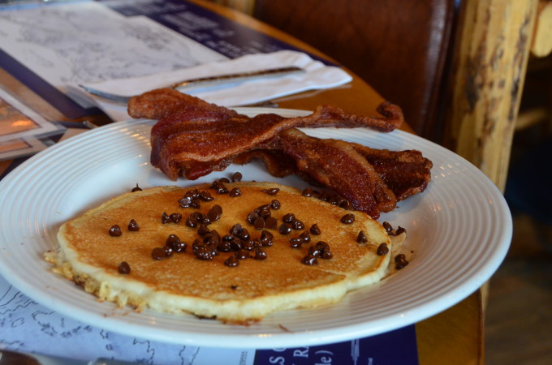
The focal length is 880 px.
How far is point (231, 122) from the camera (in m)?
0.522
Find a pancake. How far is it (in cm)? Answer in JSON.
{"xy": [216, 272], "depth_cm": 40.9}
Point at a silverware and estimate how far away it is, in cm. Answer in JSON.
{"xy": [207, 81], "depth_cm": 64.1}
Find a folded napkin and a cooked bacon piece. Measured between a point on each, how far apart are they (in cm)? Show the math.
Folded napkin: at (229, 89), depth ≈ 64.2 cm
Cooked bacon piece: at (189, 102), depth ≈ 53.4 cm
Gap across the image ≈ 2.7 cm
Depth gap = 64.2 - 53.4 = 10.8 cm
Total distance = √(gap across the image² + depth gap²) = √(2.7² + 10.8²) = 11.1 cm
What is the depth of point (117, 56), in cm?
72.1
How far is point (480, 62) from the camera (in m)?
0.696
